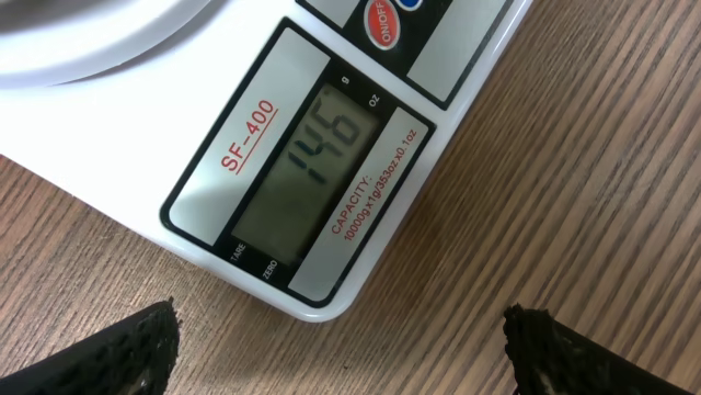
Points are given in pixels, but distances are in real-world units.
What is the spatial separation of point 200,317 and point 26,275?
5.7cm

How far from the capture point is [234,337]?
0.12 metres

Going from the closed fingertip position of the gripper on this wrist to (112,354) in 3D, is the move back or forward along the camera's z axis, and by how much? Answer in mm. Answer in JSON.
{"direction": "back", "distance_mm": 25}

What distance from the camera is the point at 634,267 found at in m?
0.14

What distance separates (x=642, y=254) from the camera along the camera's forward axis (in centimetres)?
13.7

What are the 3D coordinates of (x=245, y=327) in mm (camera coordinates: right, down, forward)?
(-37, 45, 123)

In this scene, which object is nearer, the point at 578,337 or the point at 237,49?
the point at 578,337

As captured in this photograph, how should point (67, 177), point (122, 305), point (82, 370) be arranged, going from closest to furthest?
point (82, 370) → point (67, 177) → point (122, 305)

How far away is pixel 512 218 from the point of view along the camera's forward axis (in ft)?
0.43

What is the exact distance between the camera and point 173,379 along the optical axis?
0.396 ft

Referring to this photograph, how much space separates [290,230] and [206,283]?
4.1 cm

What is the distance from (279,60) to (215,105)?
0.072 ft

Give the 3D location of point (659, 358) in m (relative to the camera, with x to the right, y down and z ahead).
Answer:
(0.121, 0.063, 0.139)

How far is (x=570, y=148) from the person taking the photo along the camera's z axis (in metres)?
0.13

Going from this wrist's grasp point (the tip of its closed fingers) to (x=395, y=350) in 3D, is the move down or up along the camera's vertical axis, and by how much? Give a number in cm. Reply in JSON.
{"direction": "down", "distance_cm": 2.1}

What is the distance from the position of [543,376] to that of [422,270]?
52 millimetres

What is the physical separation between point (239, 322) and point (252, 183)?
0.05 m

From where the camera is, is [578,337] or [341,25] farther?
[341,25]

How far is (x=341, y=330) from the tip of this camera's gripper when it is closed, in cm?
3.4

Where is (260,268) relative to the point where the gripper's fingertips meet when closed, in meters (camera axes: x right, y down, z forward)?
(-0.026, -0.013, 0.008)

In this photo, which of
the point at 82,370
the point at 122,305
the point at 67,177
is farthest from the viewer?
the point at 122,305

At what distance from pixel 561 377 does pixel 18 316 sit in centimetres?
16.0

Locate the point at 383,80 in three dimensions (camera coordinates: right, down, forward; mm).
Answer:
(10, -35, 107)

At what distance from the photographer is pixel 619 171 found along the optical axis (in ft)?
0.45

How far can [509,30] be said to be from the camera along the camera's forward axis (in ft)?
0.37

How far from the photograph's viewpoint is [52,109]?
93 millimetres
